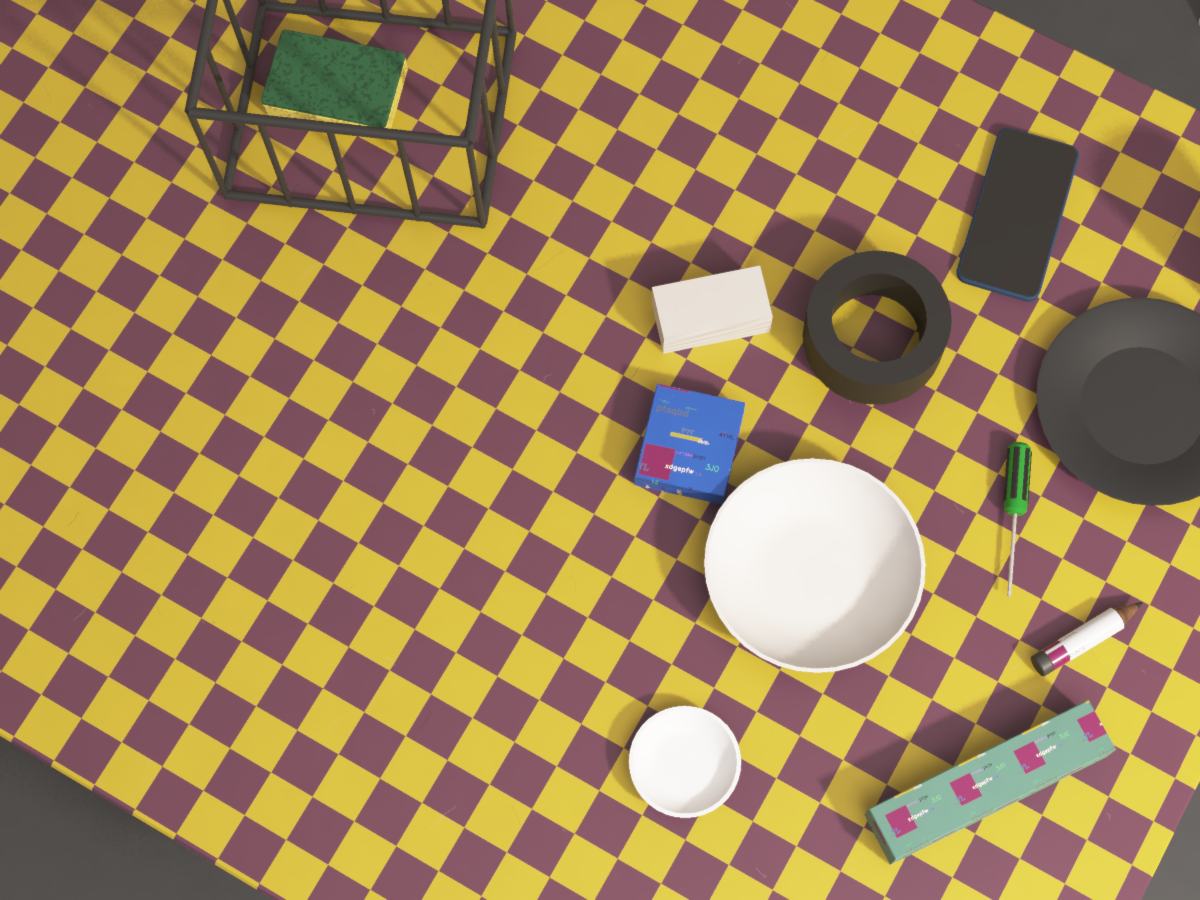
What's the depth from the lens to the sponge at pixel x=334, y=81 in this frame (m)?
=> 1.81 m.
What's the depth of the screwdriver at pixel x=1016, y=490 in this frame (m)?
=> 1.70 m.
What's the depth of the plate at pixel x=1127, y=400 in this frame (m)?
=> 1.74 m.
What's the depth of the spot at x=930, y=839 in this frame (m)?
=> 1.61 m.
